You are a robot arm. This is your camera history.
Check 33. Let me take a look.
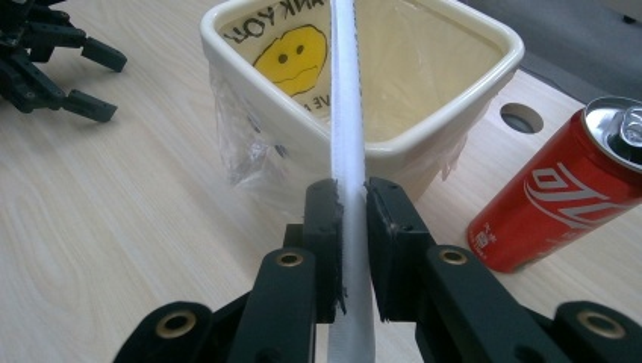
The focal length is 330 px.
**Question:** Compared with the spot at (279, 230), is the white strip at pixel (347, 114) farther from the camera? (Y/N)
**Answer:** N

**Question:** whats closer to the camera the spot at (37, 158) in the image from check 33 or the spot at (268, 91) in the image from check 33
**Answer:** spot at (268, 91) in the image from check 33

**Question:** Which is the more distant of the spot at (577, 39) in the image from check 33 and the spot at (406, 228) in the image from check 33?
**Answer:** spot at (577, 39) in the image from check 33

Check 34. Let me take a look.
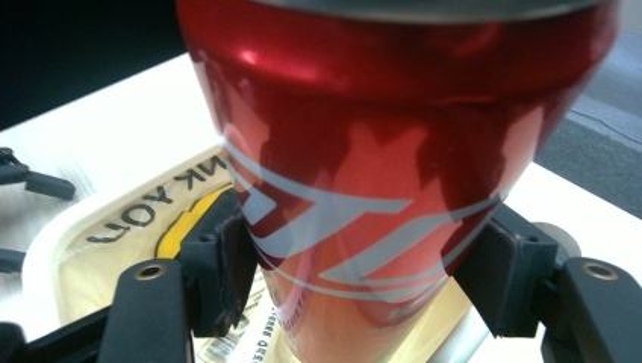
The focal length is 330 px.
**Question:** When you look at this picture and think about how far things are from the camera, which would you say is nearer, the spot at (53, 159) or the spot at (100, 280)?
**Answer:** spot at (100, 280)

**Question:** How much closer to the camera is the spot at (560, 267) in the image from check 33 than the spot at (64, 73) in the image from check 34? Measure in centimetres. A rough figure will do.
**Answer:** 30

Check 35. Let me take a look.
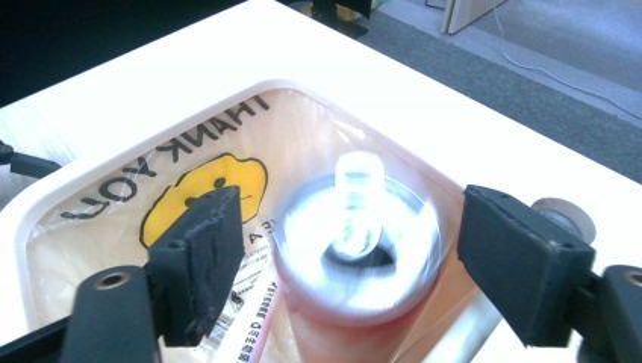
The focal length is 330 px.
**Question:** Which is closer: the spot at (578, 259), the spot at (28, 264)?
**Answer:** spot at (578, 259)

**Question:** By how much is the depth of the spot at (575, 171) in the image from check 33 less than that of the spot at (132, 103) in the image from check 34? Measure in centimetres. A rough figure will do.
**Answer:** 28

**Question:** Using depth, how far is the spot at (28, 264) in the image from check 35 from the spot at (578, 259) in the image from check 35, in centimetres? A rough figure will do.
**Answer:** 18

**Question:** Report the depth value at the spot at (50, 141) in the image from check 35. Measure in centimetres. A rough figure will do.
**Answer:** 38

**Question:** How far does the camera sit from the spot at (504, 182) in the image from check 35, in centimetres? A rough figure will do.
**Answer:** 30

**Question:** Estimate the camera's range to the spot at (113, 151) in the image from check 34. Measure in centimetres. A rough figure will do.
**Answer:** 39

